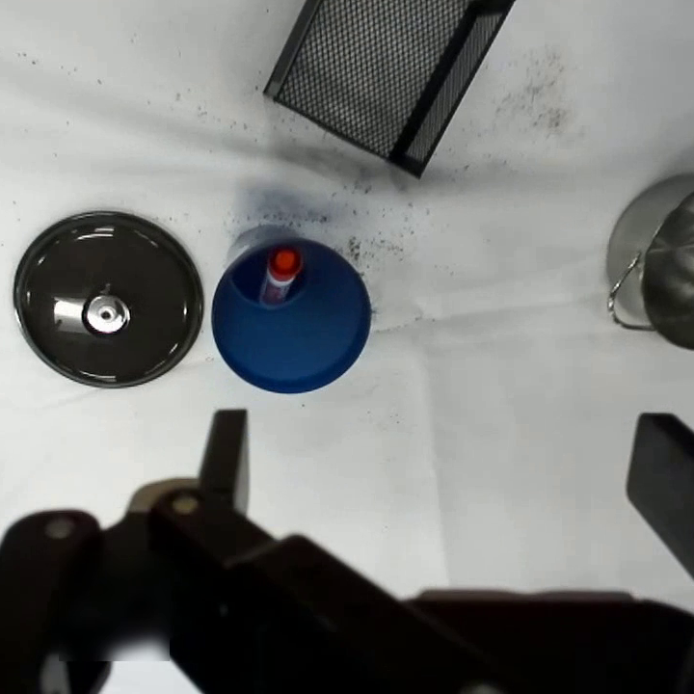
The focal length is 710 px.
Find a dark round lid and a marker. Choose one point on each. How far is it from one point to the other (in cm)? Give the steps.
Dark round lid: at (105, 280), depth ≈ 46.3 cm
Marker: at (285, 261), depth ≈ 36.6 cm
Difference in the image plane ≈ 12.2 cm
Depth difference = 46.3 − 36.6 = 9.7 cm
Distance = √(difference in the image plane² + depth difference²) = √(12.2² + 9.7²) = 15.6 cm
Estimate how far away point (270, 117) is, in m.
0.447
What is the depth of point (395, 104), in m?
0.456
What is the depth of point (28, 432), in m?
0.501
